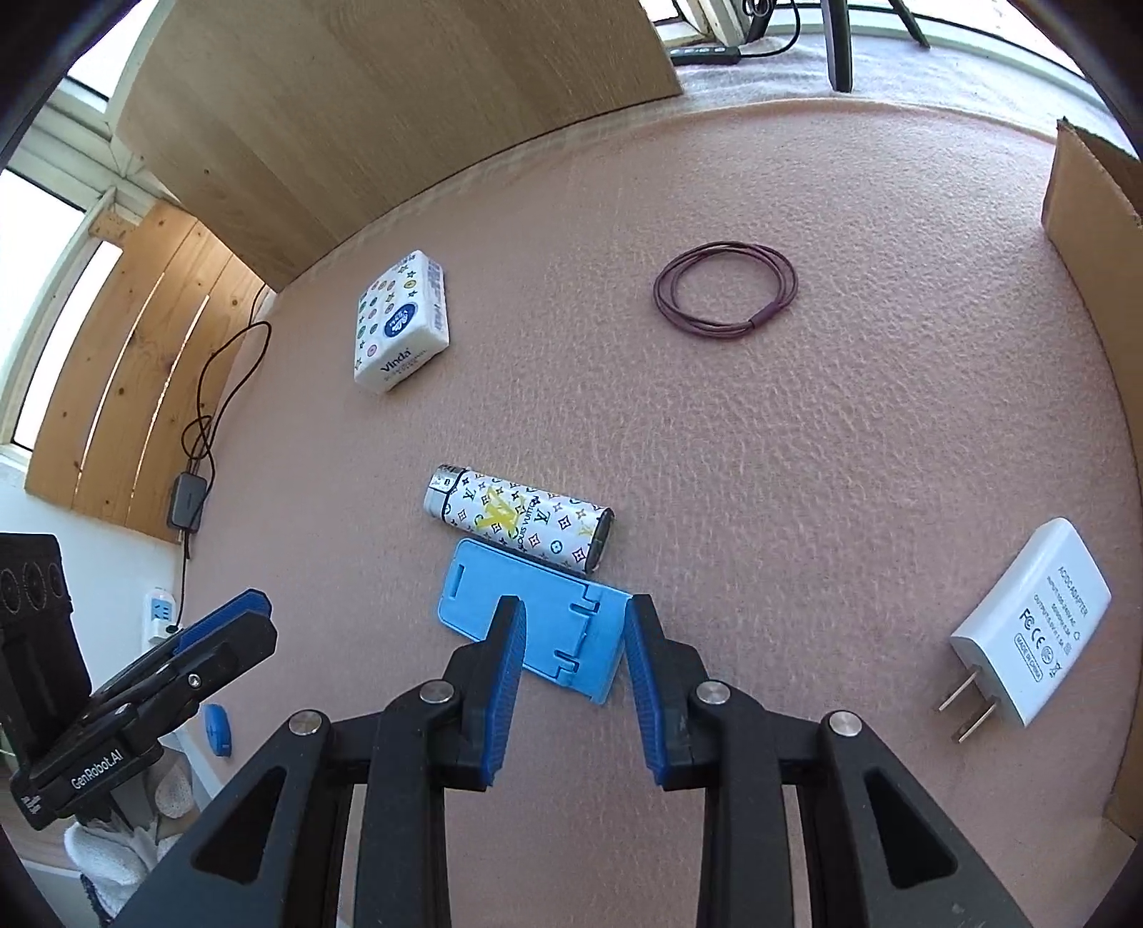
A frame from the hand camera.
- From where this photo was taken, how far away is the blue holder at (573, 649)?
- I'd estimate 13.7 centimeters.
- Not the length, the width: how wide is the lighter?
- Around 2.3 centimeters across.
